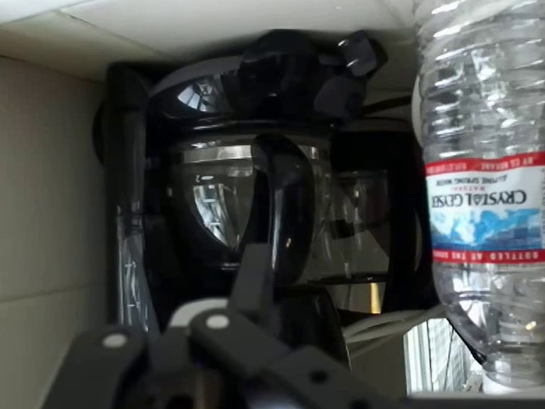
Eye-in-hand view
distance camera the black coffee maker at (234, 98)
Around 0.351 m
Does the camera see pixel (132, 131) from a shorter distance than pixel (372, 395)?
No
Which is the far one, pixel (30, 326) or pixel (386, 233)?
Pixel (386, 233)
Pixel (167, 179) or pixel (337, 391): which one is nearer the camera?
Pixel (337, 391)
